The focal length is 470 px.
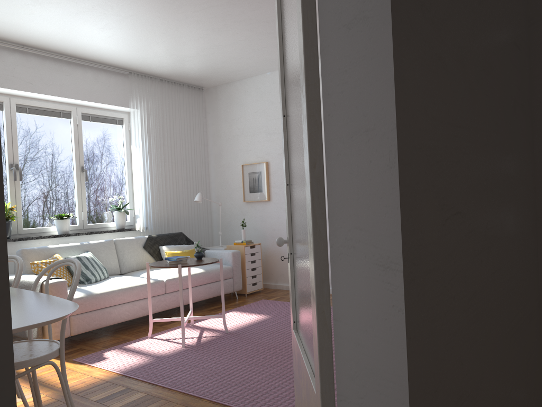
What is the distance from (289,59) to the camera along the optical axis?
0.89 metres

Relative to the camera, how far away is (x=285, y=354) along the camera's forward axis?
3557 mm

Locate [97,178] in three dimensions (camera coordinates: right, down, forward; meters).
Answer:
(-2.15, -0.41, 5.81)

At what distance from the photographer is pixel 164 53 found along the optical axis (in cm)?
531

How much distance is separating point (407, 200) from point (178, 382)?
9.33ft

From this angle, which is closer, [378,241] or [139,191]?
[378,241]

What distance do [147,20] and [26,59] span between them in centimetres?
152

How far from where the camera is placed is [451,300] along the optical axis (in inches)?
28.4

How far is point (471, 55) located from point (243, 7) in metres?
3.69

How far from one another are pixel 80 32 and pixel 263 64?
2.23 metres

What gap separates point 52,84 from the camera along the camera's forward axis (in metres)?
5.12

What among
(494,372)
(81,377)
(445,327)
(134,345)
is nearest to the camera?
(445,327)

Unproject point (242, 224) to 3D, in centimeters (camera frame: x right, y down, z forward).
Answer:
(-38, 17, 613)

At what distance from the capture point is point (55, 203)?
5.37 metres

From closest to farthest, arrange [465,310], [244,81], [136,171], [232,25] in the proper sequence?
[465,310], [232,25], [136,171], [244,81]

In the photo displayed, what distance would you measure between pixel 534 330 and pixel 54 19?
176 inches

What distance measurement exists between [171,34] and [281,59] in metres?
4.13

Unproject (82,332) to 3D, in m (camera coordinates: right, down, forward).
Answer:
(-1.64, 1.05, 4.09)

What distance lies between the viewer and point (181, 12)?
166 inches

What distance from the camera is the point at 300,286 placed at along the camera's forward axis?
2.97 ft

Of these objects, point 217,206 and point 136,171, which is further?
point 217,206

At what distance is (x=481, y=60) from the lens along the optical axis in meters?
0.93
